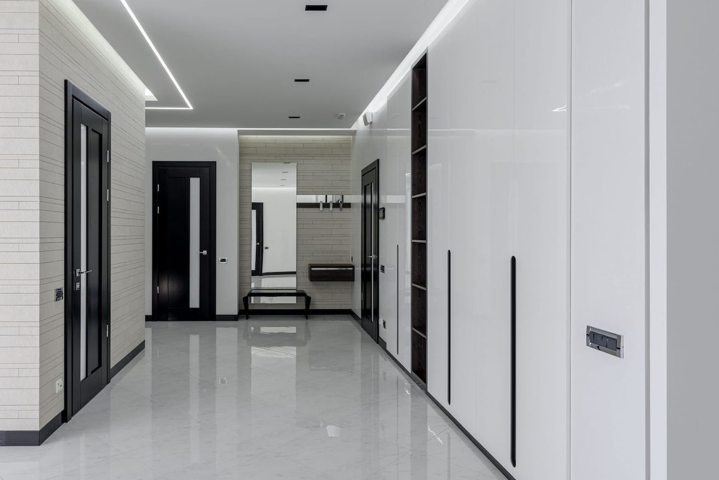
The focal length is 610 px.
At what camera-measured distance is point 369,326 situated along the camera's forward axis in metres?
8.59

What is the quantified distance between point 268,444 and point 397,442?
867 mm

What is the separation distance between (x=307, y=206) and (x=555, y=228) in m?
7.62

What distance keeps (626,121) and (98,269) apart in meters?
4.36

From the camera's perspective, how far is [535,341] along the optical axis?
10.6ft

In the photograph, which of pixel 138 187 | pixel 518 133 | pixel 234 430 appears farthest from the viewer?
pixel 138 187

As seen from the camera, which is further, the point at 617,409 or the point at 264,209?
the point at 264,209

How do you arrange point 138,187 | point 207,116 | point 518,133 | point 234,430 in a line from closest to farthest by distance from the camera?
point 518,133 < point 234,430 < point 138,187 < point 207,116

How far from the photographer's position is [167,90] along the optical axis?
691 cm

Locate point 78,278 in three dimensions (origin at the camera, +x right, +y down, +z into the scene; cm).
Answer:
(-223, 30, 459)

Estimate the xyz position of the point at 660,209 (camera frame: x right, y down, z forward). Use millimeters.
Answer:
(1014, -108, 2246)

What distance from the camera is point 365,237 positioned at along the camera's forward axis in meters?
9.06

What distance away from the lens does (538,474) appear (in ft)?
10.5

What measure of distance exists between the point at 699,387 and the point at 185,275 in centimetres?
820

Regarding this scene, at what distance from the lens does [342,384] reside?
5790mm

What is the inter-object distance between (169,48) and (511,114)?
3.20m

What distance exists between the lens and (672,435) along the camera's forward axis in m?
2.22

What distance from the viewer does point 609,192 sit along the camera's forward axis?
2535mm

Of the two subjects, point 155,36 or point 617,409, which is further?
point 155,36

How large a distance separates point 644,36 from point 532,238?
1184 millimetres

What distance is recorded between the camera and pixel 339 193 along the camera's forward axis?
10.4 m

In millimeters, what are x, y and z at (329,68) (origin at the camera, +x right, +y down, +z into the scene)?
(-311, -1698, 6016)
